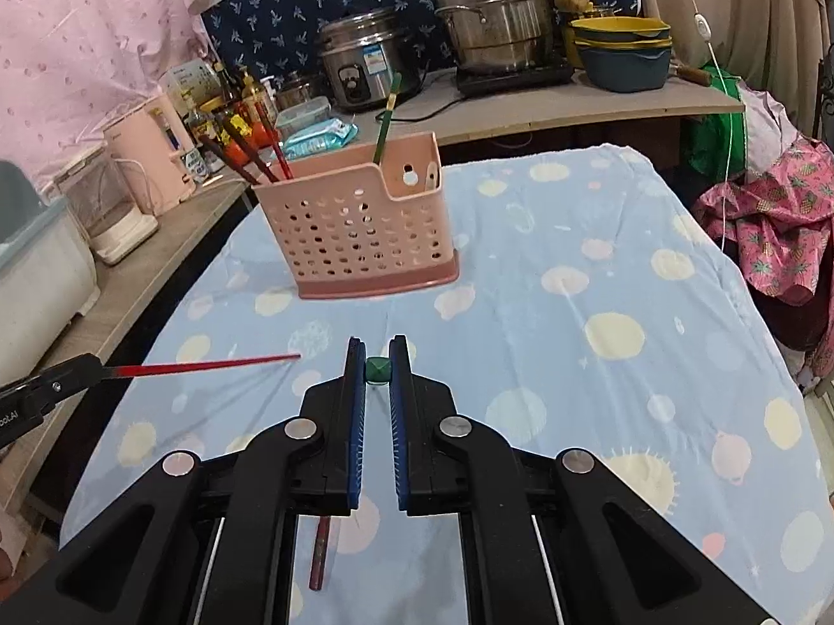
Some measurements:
Input: I'm curious how wide the holder is. [centimeters] Answer in JSON.
Output: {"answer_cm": 18.1}
Input: Camera-to-holder range? [centimeters] Answer in JSON.
Output: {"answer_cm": 38.5}
